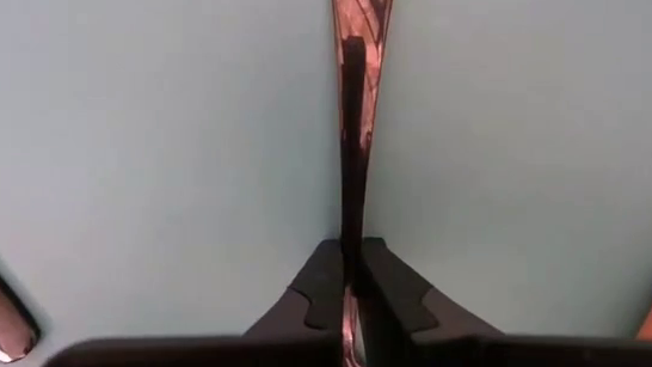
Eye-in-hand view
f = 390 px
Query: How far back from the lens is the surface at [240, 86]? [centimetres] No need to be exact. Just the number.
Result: 9
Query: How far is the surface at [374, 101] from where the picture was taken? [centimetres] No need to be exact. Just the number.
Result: 9
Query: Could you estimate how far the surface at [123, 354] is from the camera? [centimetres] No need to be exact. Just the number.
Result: 3
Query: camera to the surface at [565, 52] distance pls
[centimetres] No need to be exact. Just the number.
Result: 9
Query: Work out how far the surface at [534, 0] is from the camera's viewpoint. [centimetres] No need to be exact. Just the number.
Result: 9
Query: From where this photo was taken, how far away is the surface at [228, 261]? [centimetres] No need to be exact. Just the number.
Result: 11
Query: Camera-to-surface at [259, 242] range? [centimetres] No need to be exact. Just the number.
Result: 10
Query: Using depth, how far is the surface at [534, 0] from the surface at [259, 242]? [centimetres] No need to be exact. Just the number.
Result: 9
